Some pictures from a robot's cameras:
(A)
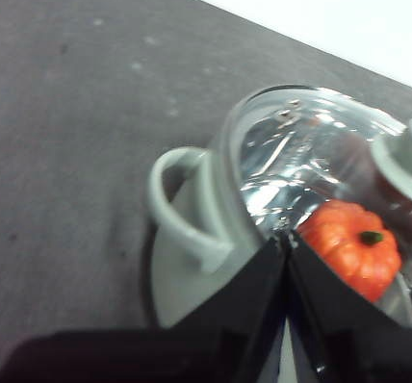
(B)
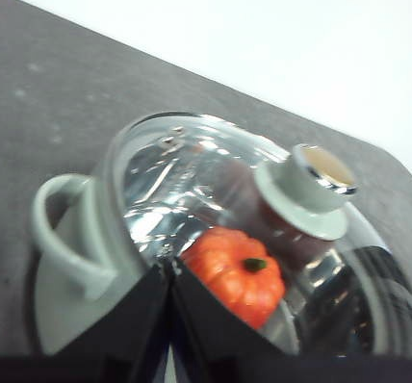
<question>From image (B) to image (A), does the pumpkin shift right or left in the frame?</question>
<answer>right</answer>
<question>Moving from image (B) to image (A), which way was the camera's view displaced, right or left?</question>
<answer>left</answer>
